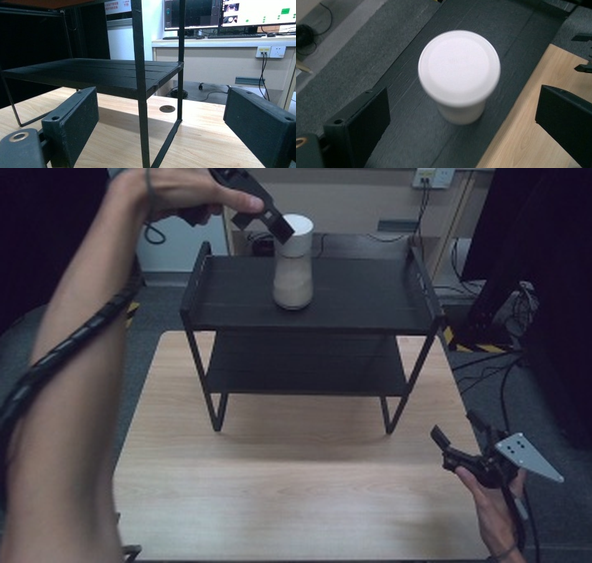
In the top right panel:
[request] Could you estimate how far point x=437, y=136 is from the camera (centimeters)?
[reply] 56.5
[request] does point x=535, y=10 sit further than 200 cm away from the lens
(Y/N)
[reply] N
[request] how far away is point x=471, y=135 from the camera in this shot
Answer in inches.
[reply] 21.9
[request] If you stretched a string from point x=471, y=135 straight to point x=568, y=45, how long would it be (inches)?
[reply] 52.9
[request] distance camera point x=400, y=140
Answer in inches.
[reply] 22.5
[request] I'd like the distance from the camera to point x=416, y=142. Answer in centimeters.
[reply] 56.6
